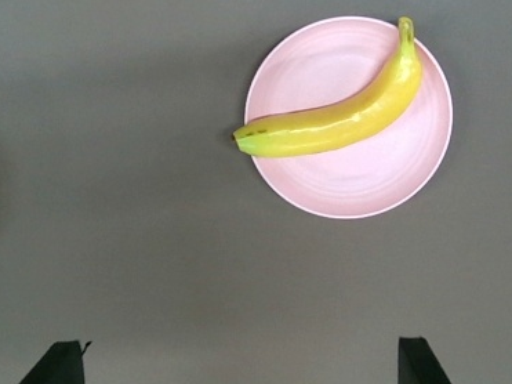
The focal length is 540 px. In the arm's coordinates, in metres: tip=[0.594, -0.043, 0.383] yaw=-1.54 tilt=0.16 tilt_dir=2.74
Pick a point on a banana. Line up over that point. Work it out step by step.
Banana: at (336, 125)
Where the gripper would land: (285, 124)
Error right in the image ~ 0.045 m
Error up in the image ~ 0.000 m
Image right, in the arm's axes = (cos(yaw), sin(yaw)) = (cos(-1.54), sin(-1.54)) = (0.031, -1.000)
Image up, in the arm's axes = (-sin(yaw), cos(yaw)) = (1.000, 0.031)
Move = error right * image right + error up * image up = 0.045 * (0.031, -1.000) + 0.000 * (1.000, 0.031) = (0.001, -0.045) m
Goal = tip + move = (0.594, -0.043) + (0.001, -0.045) = (0.595, -0.088) m
Distance to move = sqrt(0.001**2 + (-0.045)**2) = 0.045 m
Lined up already (within 0.02 m)? 0.045 >= 0.02, so no
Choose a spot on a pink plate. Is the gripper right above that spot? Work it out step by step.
Pink plate: at (326, 61)
Where the gripper would land: (285, 124)
Error right in the image ~ 0.038 m
Error up in the image ~ 0.052 m
Image right, in the arm's axes = (cos(yaw), sin(yaw)) = (cos(-1.54), sin(-1.54)) = (0.031, -1.000)
Image up, in the arm's axes = (-sin(yaw), cos(yaw)) = (1.000, 0.031)
Move = error right * image right + error up * image up = 0.038 * (0.031, -1.000) + 0.052 * (1.000, 0.031) = (0.053, -0.036) m
Goal = tip + move = (0.594, -0.043) + (0.053, -0.036) = (0.647, -0.079) m
Distance to move = sqrt(0.053**2 + (-0.036)**2) = 0.064 m
Lined up (within 0.02 m)? 0.064 >= 0.02, so no
